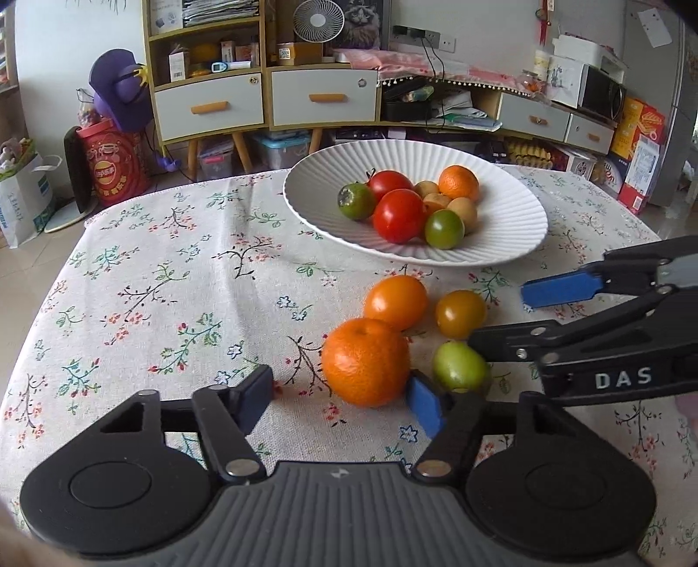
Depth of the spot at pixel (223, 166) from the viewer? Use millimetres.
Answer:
approx. 1076 millimetres
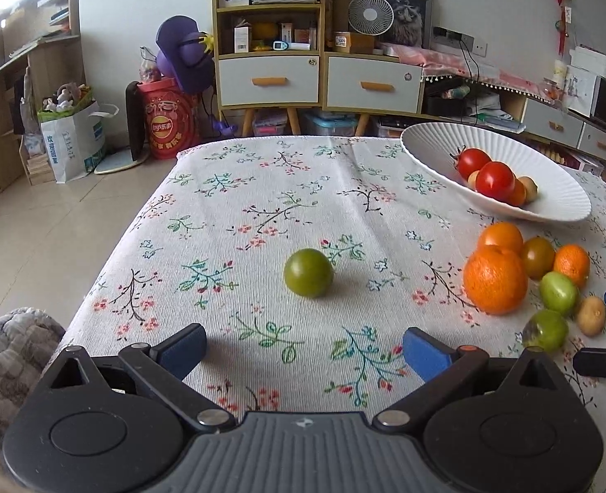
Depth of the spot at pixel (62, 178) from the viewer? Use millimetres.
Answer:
approx. 1090 millimetres
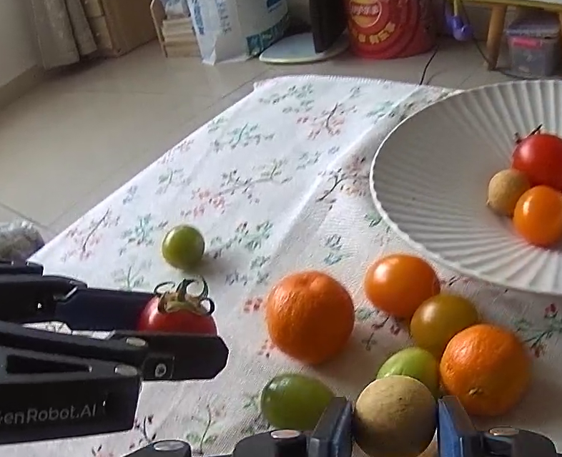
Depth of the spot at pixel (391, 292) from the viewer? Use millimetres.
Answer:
approx. 247 millimetres
